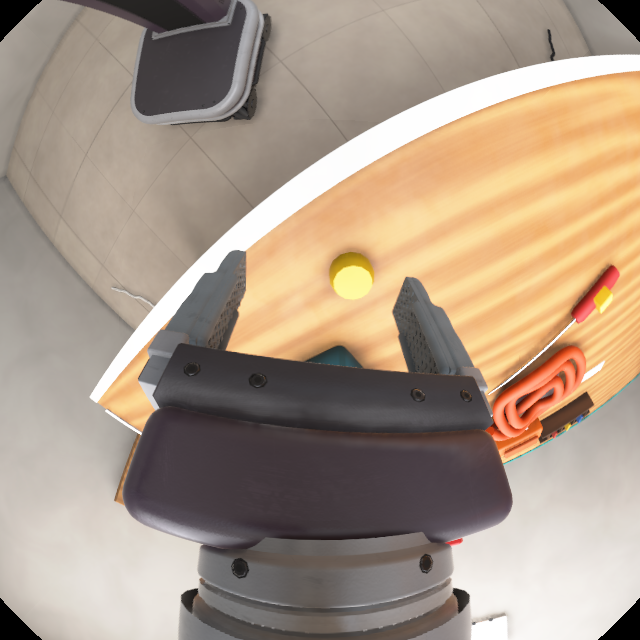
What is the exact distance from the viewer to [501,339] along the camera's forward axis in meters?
0.30

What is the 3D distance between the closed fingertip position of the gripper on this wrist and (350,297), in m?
0.09

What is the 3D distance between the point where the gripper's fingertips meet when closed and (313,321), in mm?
138

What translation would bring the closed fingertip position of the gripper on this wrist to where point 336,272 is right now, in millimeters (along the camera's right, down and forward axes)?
(12, -20, 73)

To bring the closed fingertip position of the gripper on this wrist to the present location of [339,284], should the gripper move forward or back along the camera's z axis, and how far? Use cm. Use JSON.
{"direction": "forward", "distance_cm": 7.9}

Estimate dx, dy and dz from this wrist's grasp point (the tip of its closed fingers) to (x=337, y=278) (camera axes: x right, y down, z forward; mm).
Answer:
(13, -15, 76)

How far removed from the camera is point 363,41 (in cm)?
50.0

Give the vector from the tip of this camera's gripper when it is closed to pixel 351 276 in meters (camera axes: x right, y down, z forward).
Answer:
(0.026, -0.016, 0.074)

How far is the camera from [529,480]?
873 millimetres

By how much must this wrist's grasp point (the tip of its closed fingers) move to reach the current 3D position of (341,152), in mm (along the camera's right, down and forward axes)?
(14, -110, 20)

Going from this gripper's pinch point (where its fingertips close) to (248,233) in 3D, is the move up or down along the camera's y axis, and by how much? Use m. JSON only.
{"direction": "up", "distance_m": 0.056}

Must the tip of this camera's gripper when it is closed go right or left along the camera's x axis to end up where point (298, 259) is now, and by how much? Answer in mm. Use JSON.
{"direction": "left", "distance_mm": 23}

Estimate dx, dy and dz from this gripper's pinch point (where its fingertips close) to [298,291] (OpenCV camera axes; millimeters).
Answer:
(-25, -7, 111)

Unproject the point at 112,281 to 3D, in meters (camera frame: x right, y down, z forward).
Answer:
(-1.203, -0.223, 1.128)

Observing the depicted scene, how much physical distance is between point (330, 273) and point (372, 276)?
39 mm

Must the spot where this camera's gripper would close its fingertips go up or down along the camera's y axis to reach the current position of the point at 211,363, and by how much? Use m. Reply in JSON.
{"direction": "down", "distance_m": 0.034}

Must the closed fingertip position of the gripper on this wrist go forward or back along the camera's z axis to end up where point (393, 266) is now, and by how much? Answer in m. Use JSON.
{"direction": "forward", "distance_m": 0.090}

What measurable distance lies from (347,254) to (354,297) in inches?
1.62

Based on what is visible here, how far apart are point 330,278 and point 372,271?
0.04 m

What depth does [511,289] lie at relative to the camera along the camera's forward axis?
251 millimetres
